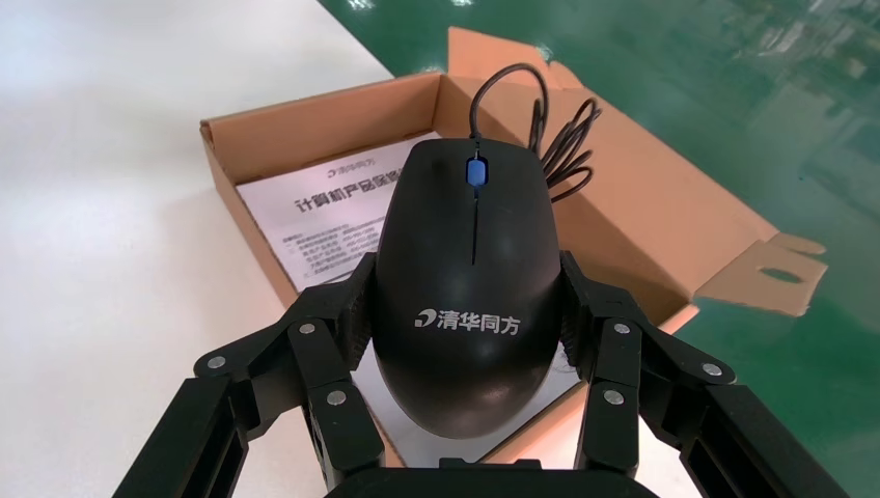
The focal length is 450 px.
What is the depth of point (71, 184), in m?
0.269
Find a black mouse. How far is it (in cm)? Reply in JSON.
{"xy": [463, 308], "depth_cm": 12.1}
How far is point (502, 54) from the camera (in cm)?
37.0
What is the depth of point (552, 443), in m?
0.231
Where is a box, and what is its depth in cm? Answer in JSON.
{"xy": [664, 238], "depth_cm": 27.4}
